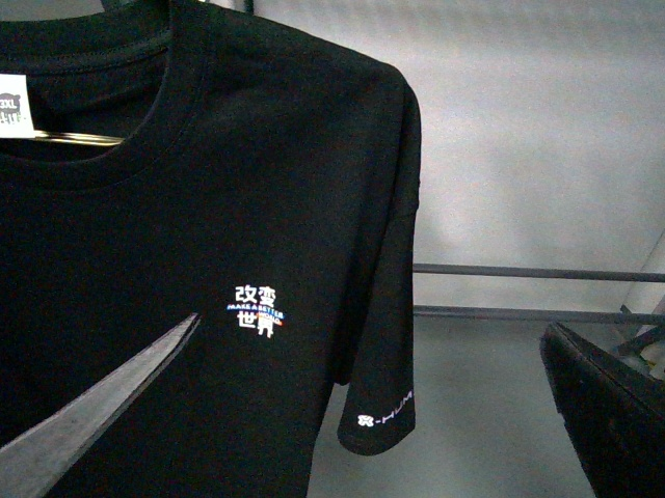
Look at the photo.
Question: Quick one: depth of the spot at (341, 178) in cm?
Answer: Approximately 29.0 centimetres.

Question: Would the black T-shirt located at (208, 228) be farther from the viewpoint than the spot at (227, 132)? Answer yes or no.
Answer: yes

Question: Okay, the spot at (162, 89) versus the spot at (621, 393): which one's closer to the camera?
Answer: Looks like the spot at (621, 393).

